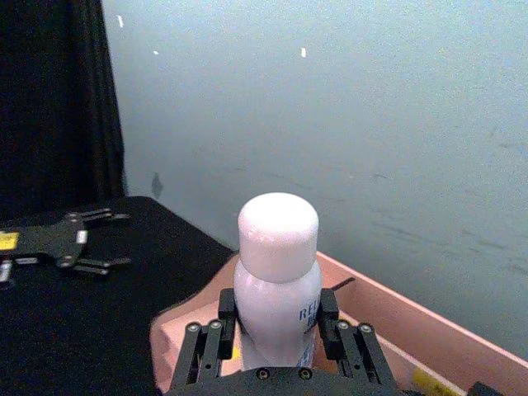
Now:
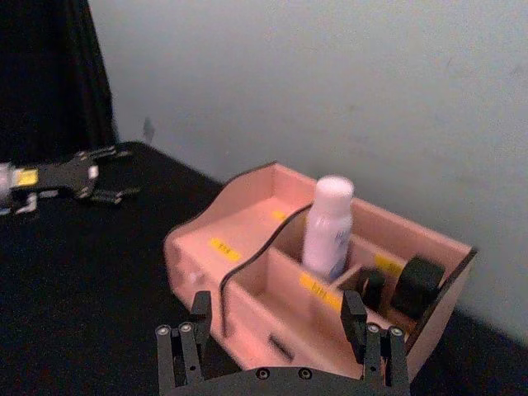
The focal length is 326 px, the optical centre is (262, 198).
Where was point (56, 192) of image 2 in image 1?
[35, 259]
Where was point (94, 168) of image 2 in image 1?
[82, 233]
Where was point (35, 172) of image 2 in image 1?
[14, 235]
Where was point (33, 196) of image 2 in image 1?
[7, 264]
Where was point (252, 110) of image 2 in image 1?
[264, 172]
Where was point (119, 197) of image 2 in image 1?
[106, 268]
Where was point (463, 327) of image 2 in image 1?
out of view
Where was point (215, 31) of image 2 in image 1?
[229, 91]
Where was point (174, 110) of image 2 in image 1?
[183, 167]
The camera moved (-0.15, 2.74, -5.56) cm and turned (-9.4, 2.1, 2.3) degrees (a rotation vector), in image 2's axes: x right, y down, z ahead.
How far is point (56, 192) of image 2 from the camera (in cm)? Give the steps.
Match in image 1: (35, 259)
Lens distortion: small
With the camera's turn undone = (35, 259) rotated by (9.4, -2.1, -2.3) degrees = (23, 215)
Shift in x = 23 − 56 = -33 px
Pixels from centre = 23 − 262 = -239 px
Depth = (focal length × move right − pixels from centre × move ahead) / shift = (326 × (-0.15) − (-239) × (-5.56)) / (-33) = (-48.9 − 1328.84) / (-33) = -1377.74 / (-33) = 41.7 cm
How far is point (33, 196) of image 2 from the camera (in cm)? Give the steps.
Match in image 1: (7, 264)
Lens distortion: small
With the camera's turn undone = (7, 264) rotated by (9.4, -2.1, -2.3) degrees = (-5, 221)
Shift in x = -5 − 33 = -38 px
Pixels from centre = -5 − 262 = -267 px
Depth = (focal length × move right − pixels from centre × move ahead) / shift = (326 × (-0.15) − (-267) × (-5.56)) / (-38) = (-48.9 − 1484.52) / (-38) = -1533.42 / (-38) = 40.4 cm
